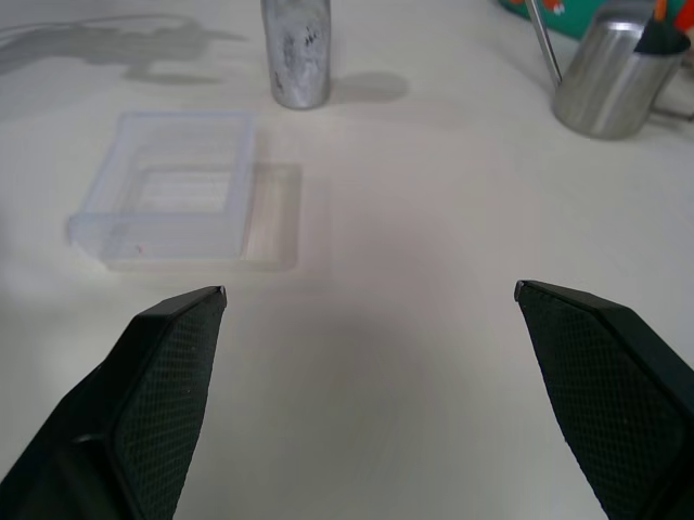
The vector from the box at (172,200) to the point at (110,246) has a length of 5.5 centimetres.
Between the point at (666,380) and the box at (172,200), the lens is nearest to the point at (666,380).
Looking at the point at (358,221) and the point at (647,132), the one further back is the point at (647,132).
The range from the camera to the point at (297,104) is 39.7 centimetres.
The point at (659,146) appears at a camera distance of 37.5 centimetres.
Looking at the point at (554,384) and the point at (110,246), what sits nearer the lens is the point at (554,384).
